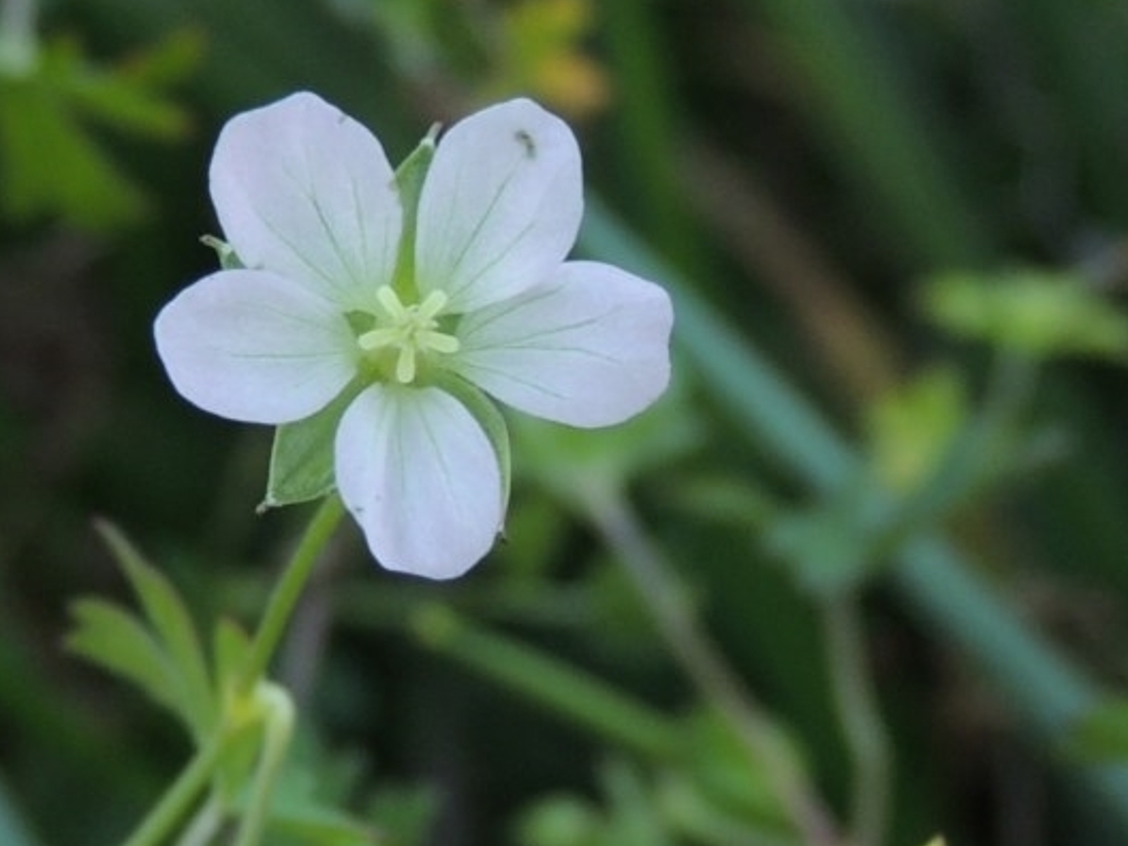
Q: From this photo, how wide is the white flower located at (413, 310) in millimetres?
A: 14 millimeters
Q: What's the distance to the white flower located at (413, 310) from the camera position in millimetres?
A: 99 millimeters
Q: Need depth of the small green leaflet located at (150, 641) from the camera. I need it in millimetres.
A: 113 millimeters
